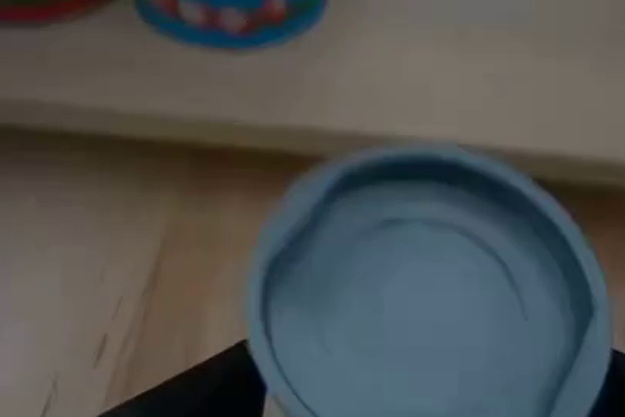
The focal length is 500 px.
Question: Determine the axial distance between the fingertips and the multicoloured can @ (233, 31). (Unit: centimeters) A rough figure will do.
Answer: 8 centimeters

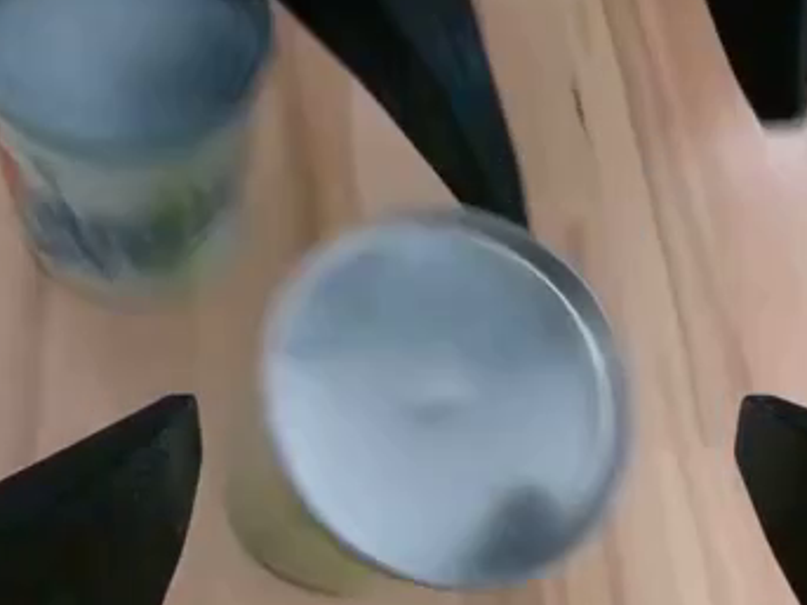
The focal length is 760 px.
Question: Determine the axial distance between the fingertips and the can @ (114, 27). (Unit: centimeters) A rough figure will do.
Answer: 8 centimeters

